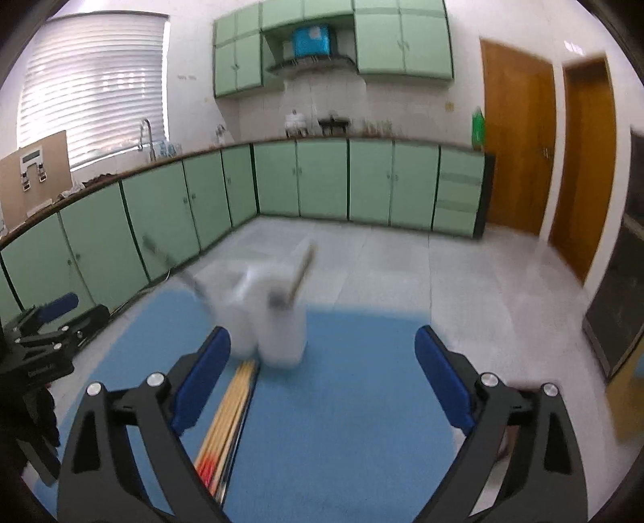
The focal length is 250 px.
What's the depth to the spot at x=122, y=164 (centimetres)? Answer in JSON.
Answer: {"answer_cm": 132.6}
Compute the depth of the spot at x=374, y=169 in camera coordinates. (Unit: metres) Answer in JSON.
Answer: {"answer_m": 1.840}
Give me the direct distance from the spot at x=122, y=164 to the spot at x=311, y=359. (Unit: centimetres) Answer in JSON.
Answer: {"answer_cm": 204.1}
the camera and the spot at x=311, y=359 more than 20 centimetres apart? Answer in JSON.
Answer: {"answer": true}
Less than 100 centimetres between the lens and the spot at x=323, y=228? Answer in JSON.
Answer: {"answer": false}
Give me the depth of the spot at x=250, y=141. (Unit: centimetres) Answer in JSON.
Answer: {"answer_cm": 208.6}
